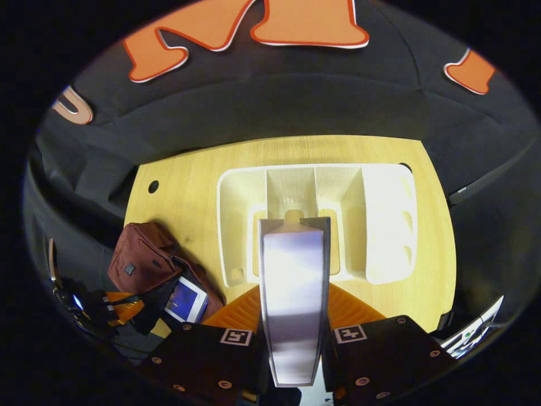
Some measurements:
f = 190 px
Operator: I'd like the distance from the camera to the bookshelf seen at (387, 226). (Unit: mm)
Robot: The bookshelf seen at (387, 226) sits about 257 millimetres away.
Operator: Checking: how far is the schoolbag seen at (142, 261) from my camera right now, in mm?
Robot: Its depth is about 370 millimetres.
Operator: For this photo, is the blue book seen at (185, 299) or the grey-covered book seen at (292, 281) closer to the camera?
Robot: I'd say the grey-covered book.
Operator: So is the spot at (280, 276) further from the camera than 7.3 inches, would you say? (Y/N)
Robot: N
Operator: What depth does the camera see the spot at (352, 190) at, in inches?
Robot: Close to 13.1 inches.
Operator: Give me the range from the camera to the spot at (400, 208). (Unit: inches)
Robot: About 10.1 inches.
